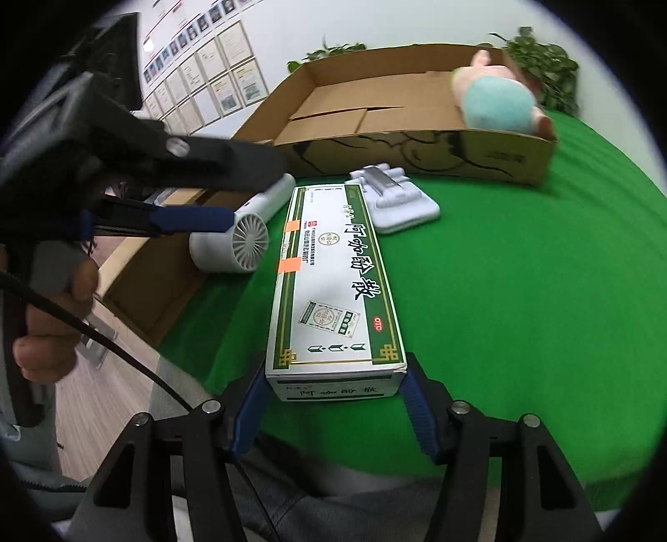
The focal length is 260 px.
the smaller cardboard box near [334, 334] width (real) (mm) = 59
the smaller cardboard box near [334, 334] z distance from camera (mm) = 112
